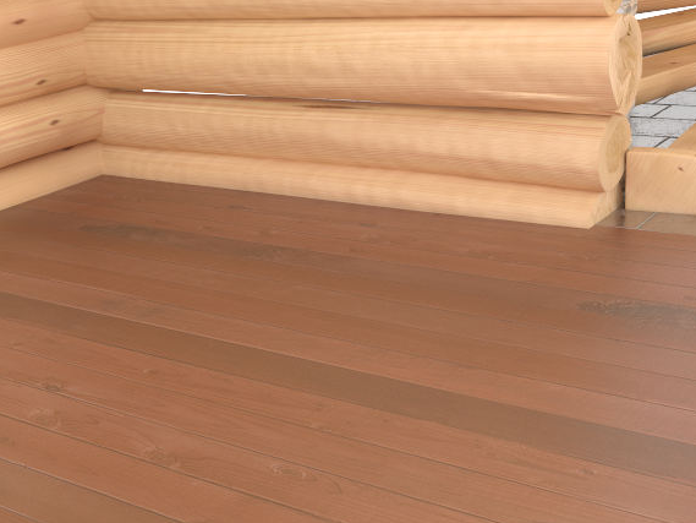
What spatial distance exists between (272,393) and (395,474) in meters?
0.67

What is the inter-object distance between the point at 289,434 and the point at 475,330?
3.06 feet

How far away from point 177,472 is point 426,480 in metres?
0.71

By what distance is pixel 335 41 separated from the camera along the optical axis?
5.30 m

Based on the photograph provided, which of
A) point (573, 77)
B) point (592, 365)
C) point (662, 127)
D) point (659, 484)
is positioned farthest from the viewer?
point (662, 127)

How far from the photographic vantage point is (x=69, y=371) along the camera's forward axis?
3751 millimetres

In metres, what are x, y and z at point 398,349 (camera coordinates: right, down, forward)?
(0.17, 0.30, 3.72)

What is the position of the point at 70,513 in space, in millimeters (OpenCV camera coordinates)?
(-746, 676, 2855)

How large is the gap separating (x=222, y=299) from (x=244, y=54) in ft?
5.84

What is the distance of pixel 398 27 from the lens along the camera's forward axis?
5.12 meters

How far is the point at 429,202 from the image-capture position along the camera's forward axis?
521cm

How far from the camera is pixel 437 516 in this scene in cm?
272

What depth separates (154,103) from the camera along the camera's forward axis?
20.4 ft

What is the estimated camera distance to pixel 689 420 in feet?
10.2

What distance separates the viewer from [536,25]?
4.72 m

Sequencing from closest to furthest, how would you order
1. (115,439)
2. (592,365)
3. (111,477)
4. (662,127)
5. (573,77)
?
(111,477) < (115,439) < (592,365) < (573,77) < (662,127)

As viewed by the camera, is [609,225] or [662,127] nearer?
[609,225]

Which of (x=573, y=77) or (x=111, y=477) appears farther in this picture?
(x=573, y=77)

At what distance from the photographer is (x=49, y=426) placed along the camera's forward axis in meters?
3.35

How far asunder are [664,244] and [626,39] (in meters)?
0.89

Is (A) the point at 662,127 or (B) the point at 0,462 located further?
(A) the point at 662,127

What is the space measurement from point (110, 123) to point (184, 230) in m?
1.44

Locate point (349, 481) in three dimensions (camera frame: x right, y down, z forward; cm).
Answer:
(0, 60, 291)
